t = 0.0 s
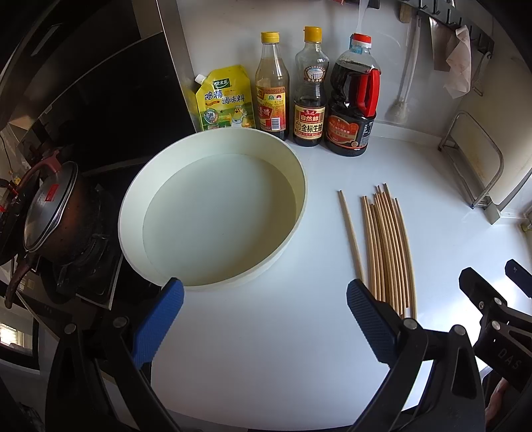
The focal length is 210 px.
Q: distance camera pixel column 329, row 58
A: Approximately 289mm.
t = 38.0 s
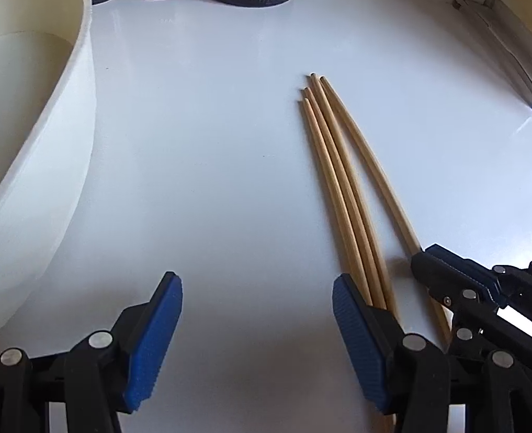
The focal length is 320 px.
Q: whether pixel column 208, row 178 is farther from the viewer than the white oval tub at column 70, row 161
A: yes
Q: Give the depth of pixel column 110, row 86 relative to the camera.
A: 197mm.
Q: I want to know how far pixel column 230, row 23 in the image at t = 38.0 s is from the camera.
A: The camera is 242mm from pixel column 230, row 23 in the image at t = 38.0 s.
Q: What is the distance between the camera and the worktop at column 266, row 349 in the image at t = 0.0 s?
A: The camera is 226mm from the worktop at column 266, row 349 in the image at t = 0.0 s.
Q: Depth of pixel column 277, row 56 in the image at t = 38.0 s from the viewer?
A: About 231mm.
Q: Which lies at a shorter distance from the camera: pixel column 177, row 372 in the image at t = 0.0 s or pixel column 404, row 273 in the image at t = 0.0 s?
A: Pixel column 177, row 372 in the image at t = 0.0 s is the nearer one.
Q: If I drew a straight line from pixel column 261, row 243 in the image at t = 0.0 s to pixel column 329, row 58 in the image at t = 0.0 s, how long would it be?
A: The distance is about 376mm.
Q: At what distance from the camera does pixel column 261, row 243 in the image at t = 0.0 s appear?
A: It's about 282mm away.
